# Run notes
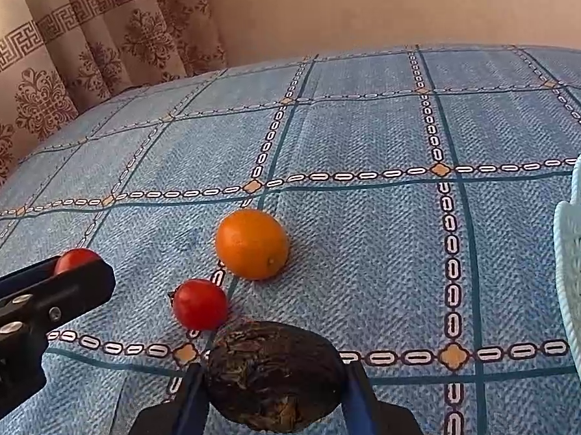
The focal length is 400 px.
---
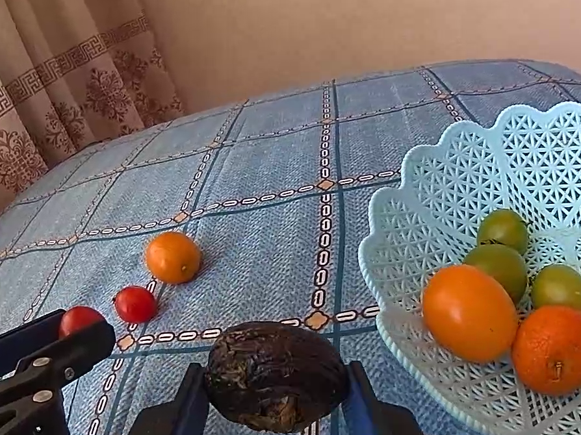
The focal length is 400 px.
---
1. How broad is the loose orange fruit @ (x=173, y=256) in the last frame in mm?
41
